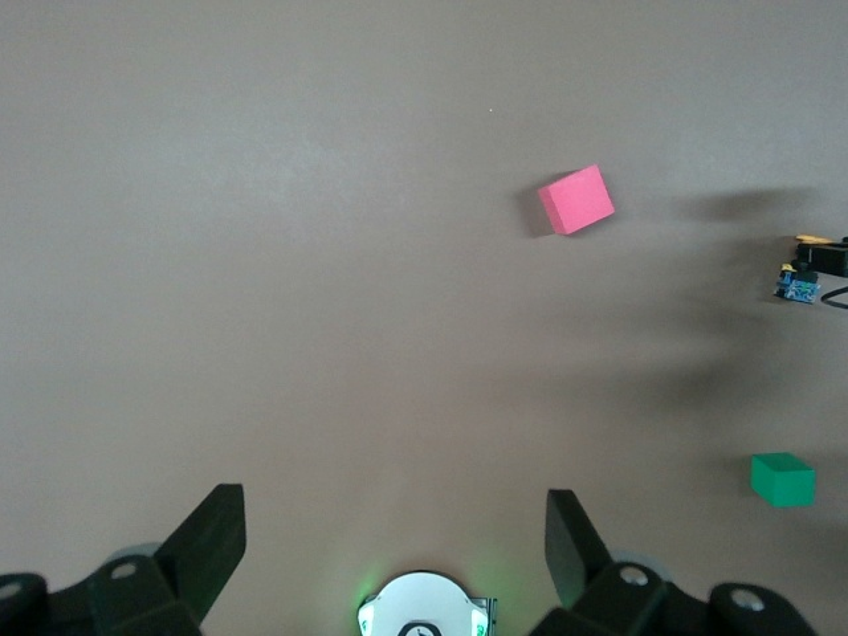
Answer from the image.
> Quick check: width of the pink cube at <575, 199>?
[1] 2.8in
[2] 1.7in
1
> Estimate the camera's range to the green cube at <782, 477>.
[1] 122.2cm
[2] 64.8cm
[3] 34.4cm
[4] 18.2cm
2
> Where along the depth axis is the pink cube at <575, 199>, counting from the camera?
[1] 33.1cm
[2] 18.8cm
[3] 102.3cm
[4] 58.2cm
4
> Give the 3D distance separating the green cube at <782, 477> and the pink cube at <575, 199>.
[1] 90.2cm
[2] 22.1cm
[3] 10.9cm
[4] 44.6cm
4
